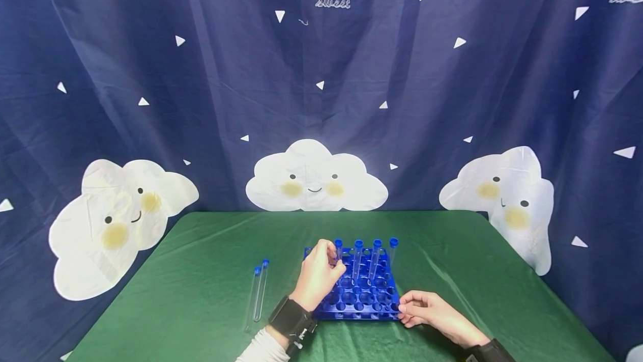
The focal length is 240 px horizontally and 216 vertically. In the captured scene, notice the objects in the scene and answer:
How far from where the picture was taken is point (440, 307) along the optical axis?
44.3cm

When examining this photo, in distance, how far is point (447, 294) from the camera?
1.758 ft

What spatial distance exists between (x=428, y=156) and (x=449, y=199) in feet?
0.665

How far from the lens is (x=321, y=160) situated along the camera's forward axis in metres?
0.716

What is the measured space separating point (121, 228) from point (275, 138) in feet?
1.494

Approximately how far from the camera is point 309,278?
0.424 meters

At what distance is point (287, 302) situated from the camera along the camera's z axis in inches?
16.07

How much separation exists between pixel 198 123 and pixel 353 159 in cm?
44.8

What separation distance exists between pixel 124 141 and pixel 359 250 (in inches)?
26.67

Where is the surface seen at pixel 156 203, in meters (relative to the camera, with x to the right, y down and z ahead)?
(-0.491, 0.073, 0.714)

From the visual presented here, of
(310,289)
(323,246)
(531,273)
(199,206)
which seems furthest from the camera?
(199,206)

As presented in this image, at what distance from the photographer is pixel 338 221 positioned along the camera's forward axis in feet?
2.543

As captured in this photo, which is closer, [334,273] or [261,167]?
[334,273]

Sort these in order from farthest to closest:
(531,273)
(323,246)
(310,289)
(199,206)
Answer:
(199,206)
(531,273)
(323,246)
(310,289)

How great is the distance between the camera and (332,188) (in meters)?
0.771

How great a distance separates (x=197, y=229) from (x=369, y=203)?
1.824ft

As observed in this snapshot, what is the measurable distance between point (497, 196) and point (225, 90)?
2.805 ft

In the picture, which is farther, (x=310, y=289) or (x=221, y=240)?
(x=221, y=240)

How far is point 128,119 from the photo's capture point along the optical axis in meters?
0.620

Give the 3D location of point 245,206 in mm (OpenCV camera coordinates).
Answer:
(-258, 96, 815)

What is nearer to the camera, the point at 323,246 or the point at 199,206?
the point at 323,246

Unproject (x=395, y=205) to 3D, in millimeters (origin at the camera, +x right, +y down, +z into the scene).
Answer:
(247, 92, 800)

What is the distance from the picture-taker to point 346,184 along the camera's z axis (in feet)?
2.496
